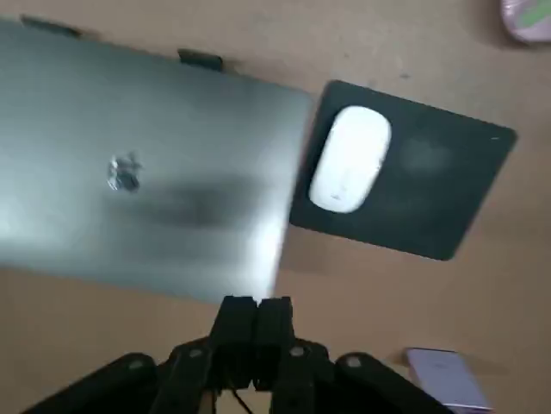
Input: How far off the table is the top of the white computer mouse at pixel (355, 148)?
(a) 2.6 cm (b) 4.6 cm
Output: (a)
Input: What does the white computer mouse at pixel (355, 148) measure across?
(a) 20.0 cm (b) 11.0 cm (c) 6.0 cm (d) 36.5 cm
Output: (c)
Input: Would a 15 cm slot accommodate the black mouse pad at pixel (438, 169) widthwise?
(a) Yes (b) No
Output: (b)
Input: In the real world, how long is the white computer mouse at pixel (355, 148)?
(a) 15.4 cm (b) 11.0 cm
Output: (b)
